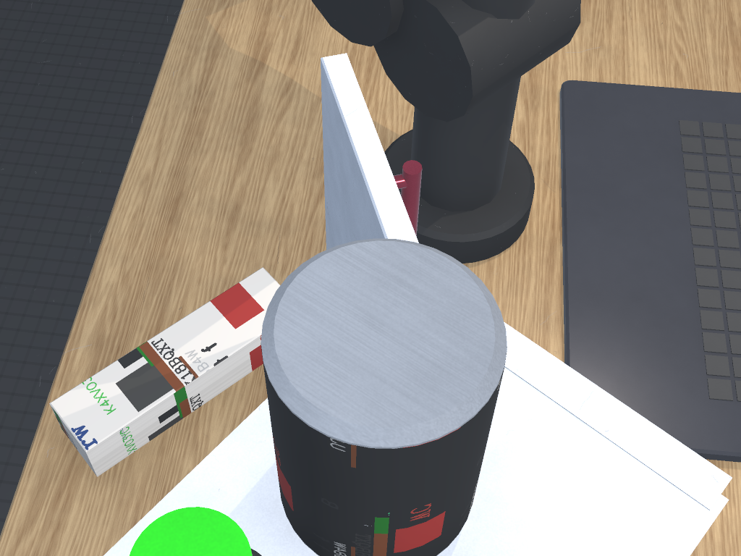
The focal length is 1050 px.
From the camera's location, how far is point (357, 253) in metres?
0.33

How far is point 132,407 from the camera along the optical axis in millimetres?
678

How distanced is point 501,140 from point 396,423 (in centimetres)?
46.6

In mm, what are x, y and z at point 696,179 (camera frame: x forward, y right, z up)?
(832, 259, 78)

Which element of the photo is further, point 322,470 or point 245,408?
point 245,408

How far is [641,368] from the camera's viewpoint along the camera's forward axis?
2.400 ft

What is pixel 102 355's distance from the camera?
2.443ft

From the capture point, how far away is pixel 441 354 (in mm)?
308

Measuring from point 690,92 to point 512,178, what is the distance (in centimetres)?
20.3

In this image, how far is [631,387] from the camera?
722mm

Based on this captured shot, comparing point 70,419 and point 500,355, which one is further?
point 70,419

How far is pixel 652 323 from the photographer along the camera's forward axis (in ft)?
2.47

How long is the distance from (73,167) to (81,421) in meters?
1.12

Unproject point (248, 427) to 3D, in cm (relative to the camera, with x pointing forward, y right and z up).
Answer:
(41.5, -4.8, -5.9)

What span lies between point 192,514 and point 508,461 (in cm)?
17.9

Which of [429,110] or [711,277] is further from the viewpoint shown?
[711,277]

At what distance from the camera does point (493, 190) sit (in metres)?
0.78

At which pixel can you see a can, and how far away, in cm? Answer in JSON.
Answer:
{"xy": [381, 396], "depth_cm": 29.9}
